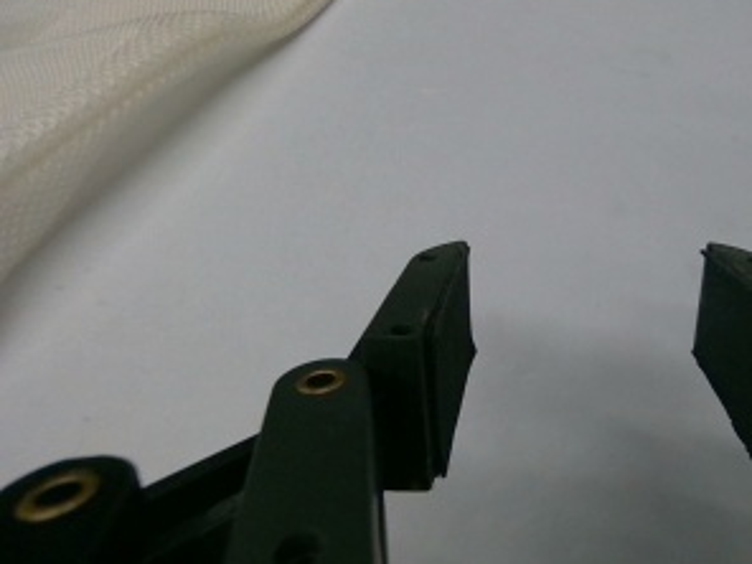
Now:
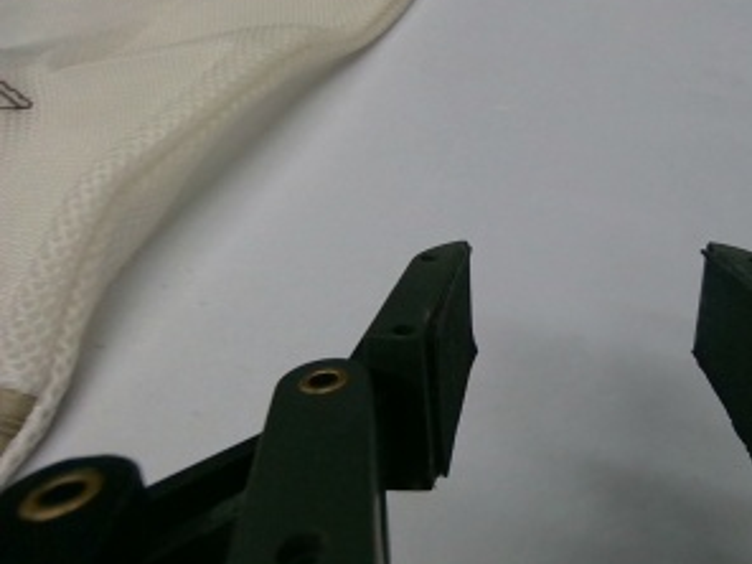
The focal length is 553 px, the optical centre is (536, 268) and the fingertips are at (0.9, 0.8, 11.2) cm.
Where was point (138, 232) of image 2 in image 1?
[29, 230]
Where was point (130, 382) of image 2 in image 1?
[15, 388]
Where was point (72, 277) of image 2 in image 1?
out of view
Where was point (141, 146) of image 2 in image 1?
[27, 135]
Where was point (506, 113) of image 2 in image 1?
[439, 101]
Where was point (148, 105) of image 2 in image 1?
[39, 93]
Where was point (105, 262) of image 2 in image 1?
out of view
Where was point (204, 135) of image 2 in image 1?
[103, 125]
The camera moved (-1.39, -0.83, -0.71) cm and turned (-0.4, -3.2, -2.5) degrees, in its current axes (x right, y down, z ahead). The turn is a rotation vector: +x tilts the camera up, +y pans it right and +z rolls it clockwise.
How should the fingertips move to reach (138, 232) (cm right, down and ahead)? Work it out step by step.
Same point in image 1: (29, 230)
Lens distortion: small
With the camera's turn undone = (29, 230) rotated by (0.4, 3.2, 2.5) degrees = (85, 208)
Shift in x = 85 - 138 = -53 px
Pixels from centre = 85 - 536 = -451 px
Depth = (focal length * move right - pixels from centre * move ahead) / shift = (553 * (-1.39) - (-451) * (-0.71)) / (-53) = (-768.67 - 320.21) / (-53) = -1088.88 / (-53) = 20.5 cm
Right of the camera ~ -14.9 cm
Down from the camera ~ -1.3 cm
From the fingertips = (right, down, depth) - fingertips = (-14.9, -1.3, 20.5) - (0.9, 0.8, 11.2) = (-15.8, -2.1, 9.3) cm
Would the fingertips close on that exact spot? no
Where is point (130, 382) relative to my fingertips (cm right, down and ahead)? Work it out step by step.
Same point in image 1: (15, 388)
Lens distortion: small
With the camera's turn undone = (15, 388) rotated by (0.4, 3.2, 2.5) degrees = (67, 357)
Shift in x = 67 - 130 = -63 px
Pixels from centre = 67 - 536 = -469 px
Depth = (focal length * move right - pixels from centre * move ahead) / shift = (553 * (-1.39) - (-469) * (-0.71)) / (-63) = (-768.67 - 332.99) / (-63) = -1101.66 / (-63) = 17.5 cm
Right of the camera ~ -13.0 cm
Down from the camera ~ 3.7 cm
From the fingertips = (right, down, depth) - fingertips = (-13.0, 3.7, 17.5) - (0.9, 0.8, 11.2) = (-13.9, 2.9, 6.3) cm
Would the fingertips close on that exact spot? no
